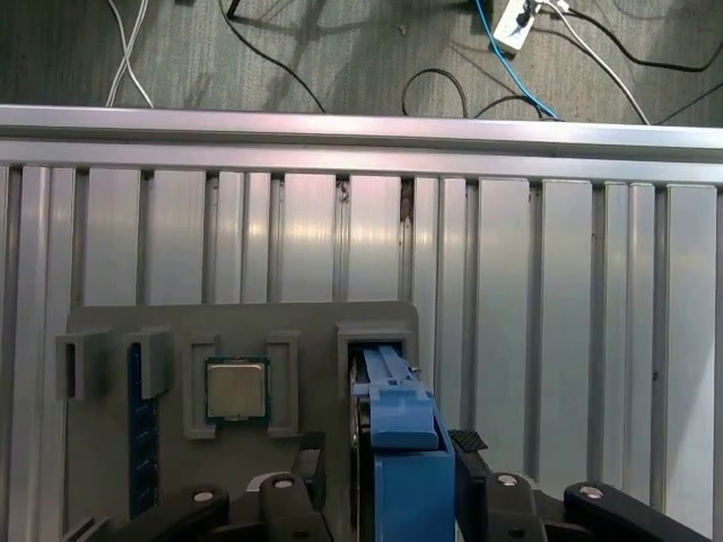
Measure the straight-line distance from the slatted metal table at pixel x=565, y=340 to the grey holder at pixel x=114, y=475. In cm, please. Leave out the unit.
28.3
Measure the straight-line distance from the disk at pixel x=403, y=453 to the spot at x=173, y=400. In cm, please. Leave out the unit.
18.6
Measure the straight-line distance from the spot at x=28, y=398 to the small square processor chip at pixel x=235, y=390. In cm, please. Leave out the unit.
13.3
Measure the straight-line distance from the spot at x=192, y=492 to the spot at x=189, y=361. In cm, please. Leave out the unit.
15.4
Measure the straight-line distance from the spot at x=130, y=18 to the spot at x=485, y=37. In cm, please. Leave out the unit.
90.3
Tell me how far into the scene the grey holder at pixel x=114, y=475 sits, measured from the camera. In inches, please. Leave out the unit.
10.2
